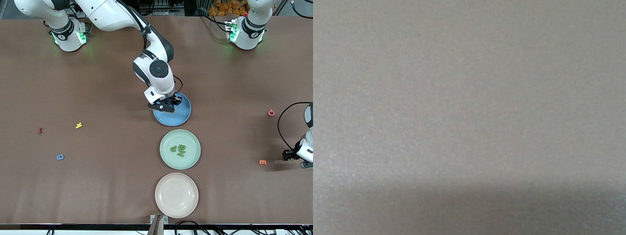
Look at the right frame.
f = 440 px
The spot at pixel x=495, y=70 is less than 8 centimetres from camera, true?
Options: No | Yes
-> No
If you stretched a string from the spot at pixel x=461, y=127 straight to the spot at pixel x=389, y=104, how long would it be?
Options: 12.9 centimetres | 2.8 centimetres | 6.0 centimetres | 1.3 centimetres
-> 2.8 centimetres
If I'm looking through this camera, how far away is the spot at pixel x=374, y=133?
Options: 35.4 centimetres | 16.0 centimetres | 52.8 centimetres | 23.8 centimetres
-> 16.0 centimetres
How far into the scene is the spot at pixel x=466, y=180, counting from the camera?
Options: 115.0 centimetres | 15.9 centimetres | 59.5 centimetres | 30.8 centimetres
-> 15.9 centimetres
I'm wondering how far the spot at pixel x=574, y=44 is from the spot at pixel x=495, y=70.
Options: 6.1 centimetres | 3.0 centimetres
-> 3.0 centimetres
